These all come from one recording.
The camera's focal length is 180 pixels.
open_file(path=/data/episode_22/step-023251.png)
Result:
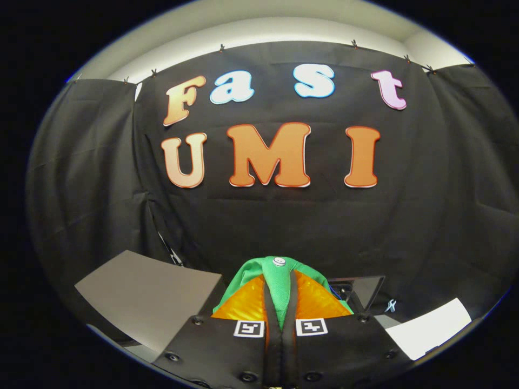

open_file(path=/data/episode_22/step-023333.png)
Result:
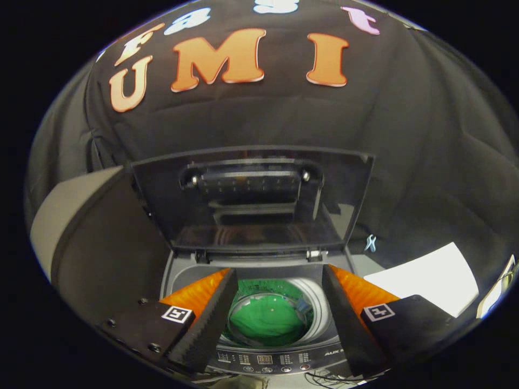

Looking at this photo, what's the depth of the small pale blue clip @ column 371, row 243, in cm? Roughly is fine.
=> About 101cm.
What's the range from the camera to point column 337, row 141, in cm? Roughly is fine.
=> About 67cm.
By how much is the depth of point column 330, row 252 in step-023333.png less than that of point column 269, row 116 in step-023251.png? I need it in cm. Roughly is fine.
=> 46cm.
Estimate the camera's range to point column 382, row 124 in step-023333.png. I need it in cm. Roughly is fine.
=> About 59cm.
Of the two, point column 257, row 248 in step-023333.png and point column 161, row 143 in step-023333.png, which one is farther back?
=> Point column 161, row 143 in step-023333.png.
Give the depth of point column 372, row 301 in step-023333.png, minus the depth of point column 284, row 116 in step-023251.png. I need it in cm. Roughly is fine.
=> -68cm.
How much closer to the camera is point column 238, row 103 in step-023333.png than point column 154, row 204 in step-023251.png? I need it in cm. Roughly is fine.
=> 48cm.
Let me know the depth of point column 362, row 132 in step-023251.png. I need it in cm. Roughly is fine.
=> About 68cm.
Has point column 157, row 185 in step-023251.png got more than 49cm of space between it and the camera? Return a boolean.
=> True
